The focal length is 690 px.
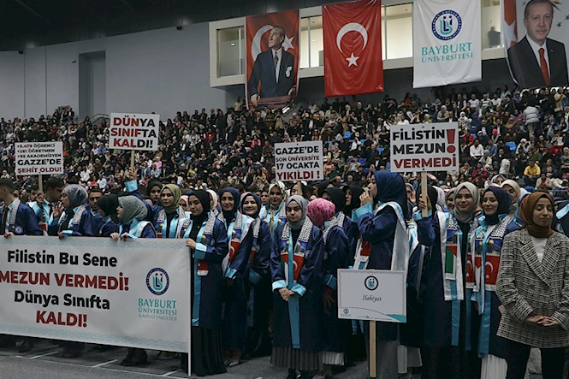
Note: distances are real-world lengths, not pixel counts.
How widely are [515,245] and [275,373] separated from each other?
2998 millimetres

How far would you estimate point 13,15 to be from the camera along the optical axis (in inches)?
1416

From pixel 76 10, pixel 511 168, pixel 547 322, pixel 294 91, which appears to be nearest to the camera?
pixel 547 322

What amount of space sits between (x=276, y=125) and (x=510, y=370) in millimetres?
20701

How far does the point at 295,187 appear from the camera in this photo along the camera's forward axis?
9.26 metres

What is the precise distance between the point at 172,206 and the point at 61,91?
29.8 meters

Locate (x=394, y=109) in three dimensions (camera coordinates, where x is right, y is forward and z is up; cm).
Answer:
(375, 2375, 273)

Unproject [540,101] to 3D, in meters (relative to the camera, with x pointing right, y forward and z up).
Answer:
(7.37, 20.27, 2.54)

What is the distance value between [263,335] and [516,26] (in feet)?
58.1

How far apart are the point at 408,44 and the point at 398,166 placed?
1941 cm

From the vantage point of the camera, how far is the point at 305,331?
20.8 feet

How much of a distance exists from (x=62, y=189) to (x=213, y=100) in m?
22.4

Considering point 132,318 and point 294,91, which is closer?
point 132,318

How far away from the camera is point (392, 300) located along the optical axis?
5.31 metres

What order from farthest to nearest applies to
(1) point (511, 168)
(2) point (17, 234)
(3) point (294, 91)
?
(3) point (294, 91), (1) point (511, 168), (2) point (17, 234)

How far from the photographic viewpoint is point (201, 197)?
7136 millimetres

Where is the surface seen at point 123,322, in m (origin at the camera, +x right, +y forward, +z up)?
(-1.65, 7.08, -1.37)

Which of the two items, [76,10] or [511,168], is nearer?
[511,168]

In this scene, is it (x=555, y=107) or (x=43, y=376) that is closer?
(x=43, y=376)

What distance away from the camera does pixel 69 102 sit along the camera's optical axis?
34.7 meters

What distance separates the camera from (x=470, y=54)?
73.7 feet

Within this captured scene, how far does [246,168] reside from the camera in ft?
73.2

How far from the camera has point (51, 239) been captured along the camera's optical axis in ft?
24.8
